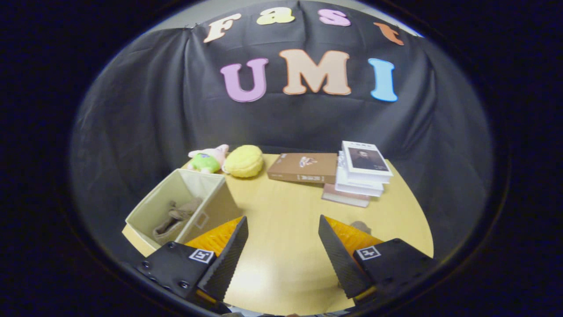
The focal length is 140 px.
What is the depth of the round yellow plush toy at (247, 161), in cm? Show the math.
True span ≈ 16.2 cm
Edge pixels: (224, 161), (263, 161)
Apparent span = 263 - 224 = 39 px
Distance = focal length * true span / apparent span = 140 * 16.2 / 39 = 58.2 cm
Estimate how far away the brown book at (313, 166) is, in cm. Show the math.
True span ≈ 25.5 cm
Edge pixels: (272, 165), (336, 168)
Apparent span = sqrt((336 - 272)^2 + (168 - 165)^2) = 64 px
Distance = focal length * true span / apparent span = 140 * 25.5 / 64 = 55.8 cm
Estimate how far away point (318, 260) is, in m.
0.279
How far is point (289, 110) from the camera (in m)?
0.734
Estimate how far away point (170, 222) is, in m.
0.296
